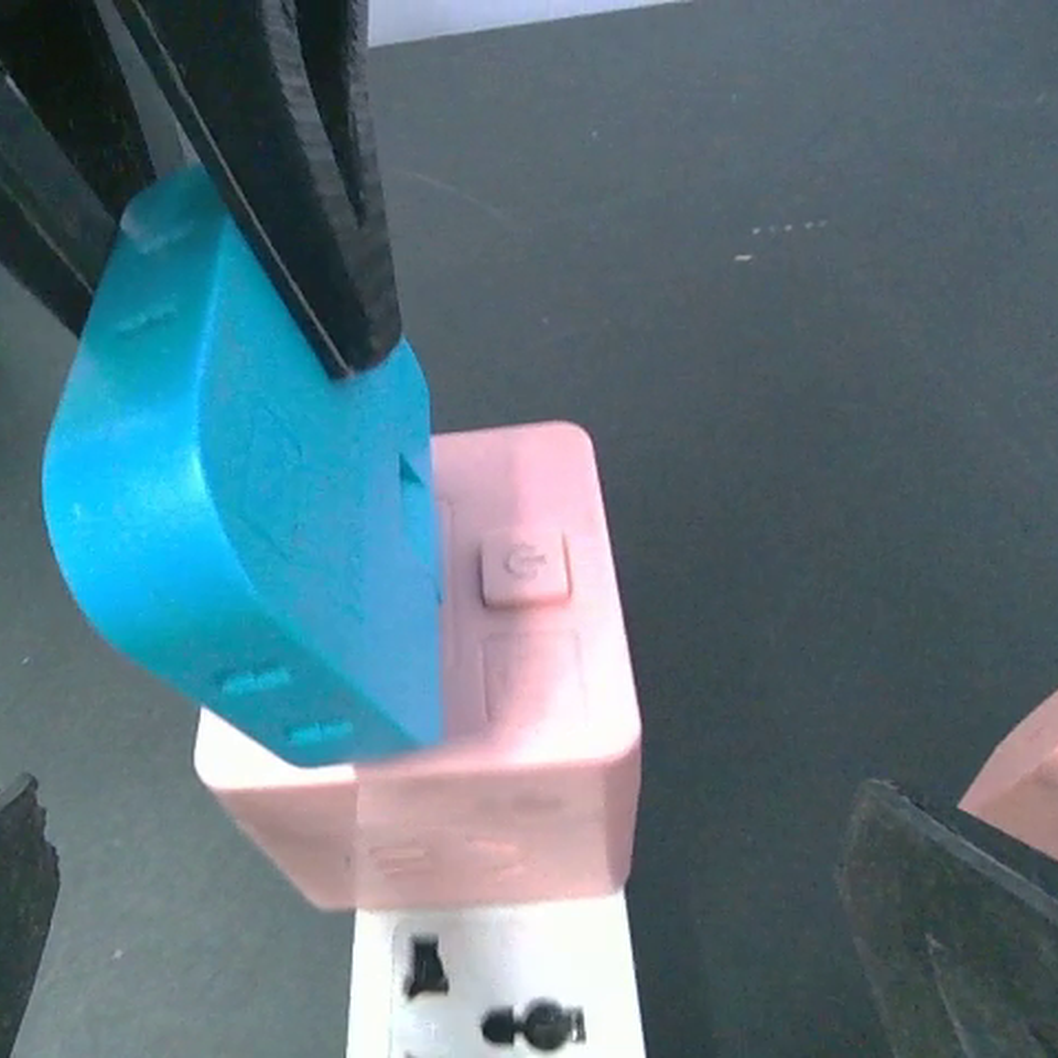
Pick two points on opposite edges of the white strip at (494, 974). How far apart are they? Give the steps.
True span: about 4.7 cm
Endpoints: (351, 974), (633, 974)
Apparent span = 633 - 351 = 282 px
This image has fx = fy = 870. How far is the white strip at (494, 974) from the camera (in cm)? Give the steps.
Depth = focal length * true span / apparent span = 870 * 4.7 / 282 = 14.5 cm
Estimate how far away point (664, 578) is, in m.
0.24
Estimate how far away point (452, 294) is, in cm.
33.5
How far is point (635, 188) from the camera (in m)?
0.38
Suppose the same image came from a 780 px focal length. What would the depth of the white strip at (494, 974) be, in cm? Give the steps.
Depth = focal length * true span / apparent span = 780 * 4.7 / 282 = 13.0 cm
